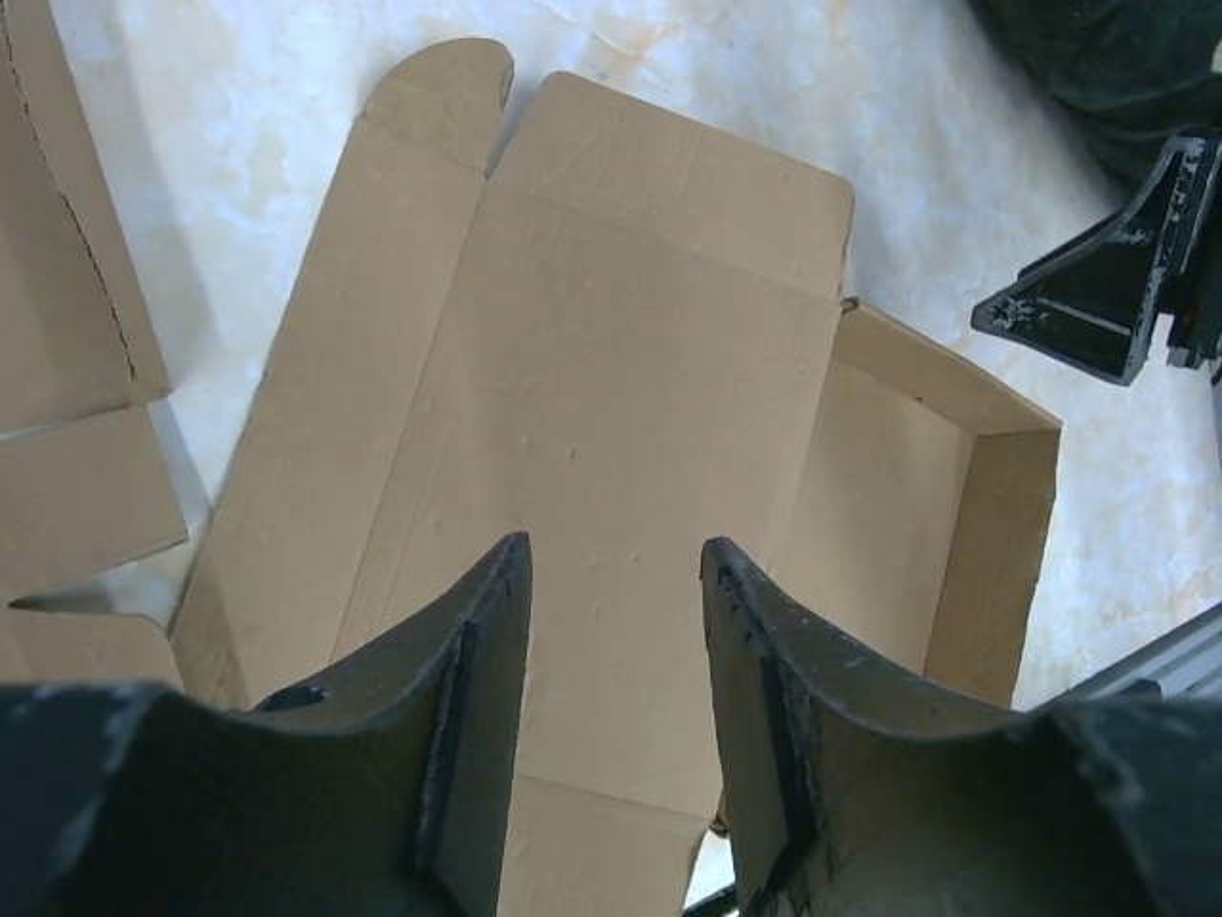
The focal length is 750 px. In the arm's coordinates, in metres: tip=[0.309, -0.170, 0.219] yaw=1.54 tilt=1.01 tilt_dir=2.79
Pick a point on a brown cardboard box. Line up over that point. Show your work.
Brown cardboard box: pixel (569, 344)
Going straight down, the gripper lands at: (430, 528)
Error right in the image ≈ 0.059 m
Error up in the image ≈ 0.084 m
Image right, in the arm's axes = (cos(yaw), sin(yaw)) = (cos(1.54), sin(1.54)) = (0.031, 1.000)
Image up, in the arm's axes = (-sin(yaw), cos(yaw)) = (-1.000, 0.031)
Move = error right × image right + error up × image up = 0.059 × (0.031, 1.000) + 0.084 × (-1.000, 0.031) = (-0.082, 0.062) m
Target = tip + move = (0.309, -0.170) + (-0.082, 0.062) = (0.227, -0.108) m
Length of the move = √((-0.082)² + 0.062²) = 0.103 m
Already lined up (within 0.02 m)? 0.103 ≥ 0.02, so no
